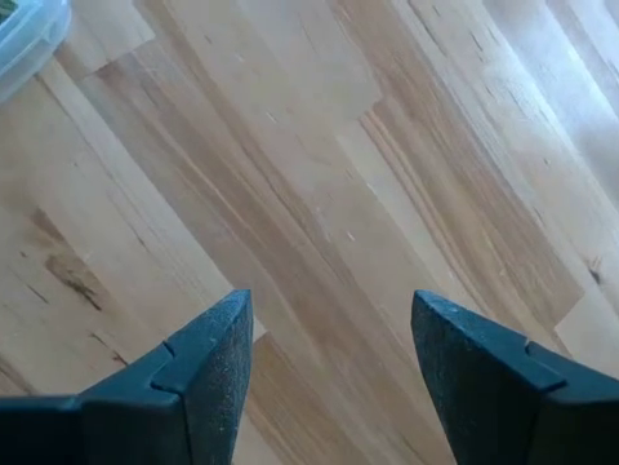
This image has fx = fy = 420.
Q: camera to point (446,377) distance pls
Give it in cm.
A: 8.7 centimeters
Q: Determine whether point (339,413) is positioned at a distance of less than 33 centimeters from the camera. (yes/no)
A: Yes
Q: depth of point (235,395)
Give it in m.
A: 0.087 meters
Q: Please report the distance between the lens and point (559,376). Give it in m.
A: 0.064 meters
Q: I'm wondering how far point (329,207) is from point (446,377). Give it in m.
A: 0.137 meters
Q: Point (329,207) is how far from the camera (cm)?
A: 21.6 centimeters
